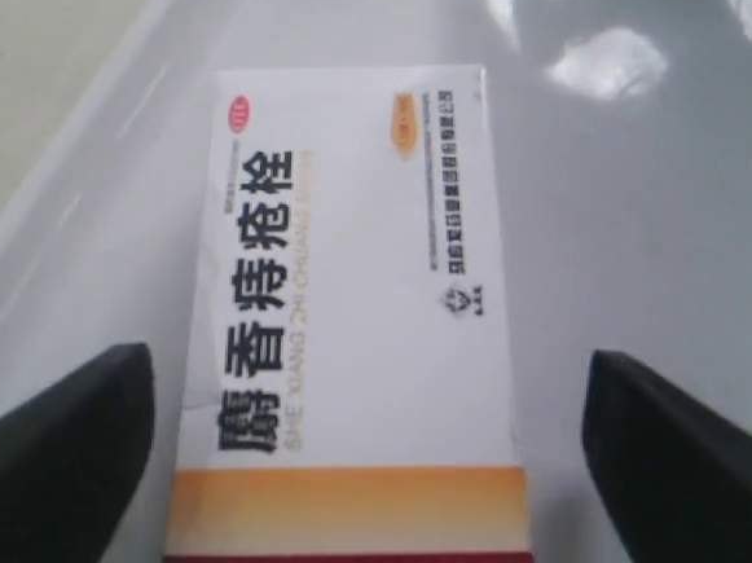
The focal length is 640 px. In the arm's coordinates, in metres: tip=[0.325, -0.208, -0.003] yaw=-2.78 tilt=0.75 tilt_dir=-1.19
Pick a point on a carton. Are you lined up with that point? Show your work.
Carton: pixel (348, 317)
Going straight down, the gripper lands at: (379, 393)
Offset right in the image ~ -0.005 m
Offset up in the image ~ 0.012 m
Image right, in the arm's axes = (cos(yaw), sin(yaw)) = (cos(-2.78), sin(-2.78)) = (-0.935, -0.354)
Image up, in the arm's axes = (-sin(yaw), cos(yaw)) = (0.354, -0.935)
Move = offset right * image right + offset up * image up = -0.005 * (-0.935, -0.354) + 0.012 * (0.354, -0.935) = (0.009, -0.009) m
Target = tip + move = (0.325, -0.208) + (0.009, -0.009) = (0.334, -0.217) m
Length of the move = sqrt(0.009**2 + (-0.009)**2) = 0.013 m
Lined up (within 0.02 m)? 0.013 < 0.02, so yes
